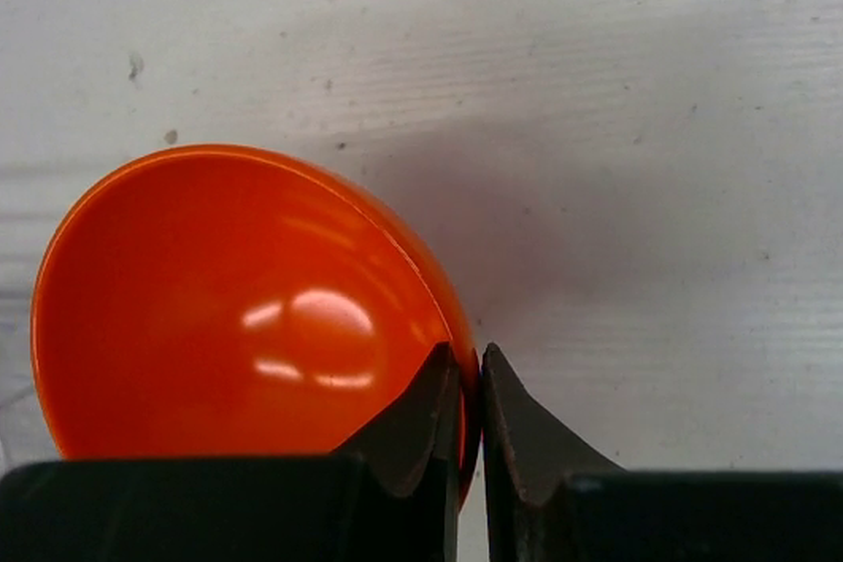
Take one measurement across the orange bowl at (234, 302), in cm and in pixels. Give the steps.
Real size ≈ 10.2 cm
Edges: (35, 293), (467, 326)
Size in pixels = √((467 - 35)² + (326 - 293)²) = 433 px
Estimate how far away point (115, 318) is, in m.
0.160
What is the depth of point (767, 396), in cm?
18.6
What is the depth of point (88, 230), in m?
0.146
